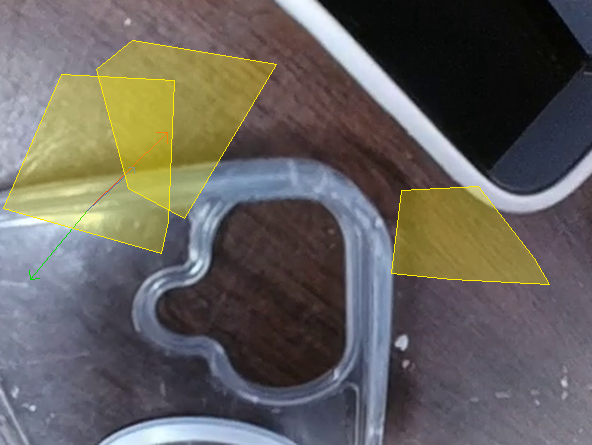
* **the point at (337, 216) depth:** 0.08 m
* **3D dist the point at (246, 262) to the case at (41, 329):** 0.04 m
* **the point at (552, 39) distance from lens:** 0.07 m
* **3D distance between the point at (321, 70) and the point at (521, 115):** 0.03 m
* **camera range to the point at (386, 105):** 0.06 m
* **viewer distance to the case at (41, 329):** 0.08 m
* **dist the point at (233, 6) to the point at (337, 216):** 0.04 m
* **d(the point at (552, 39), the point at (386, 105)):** 0.03 m
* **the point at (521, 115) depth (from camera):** 0.07 m
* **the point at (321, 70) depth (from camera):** 0.07 m
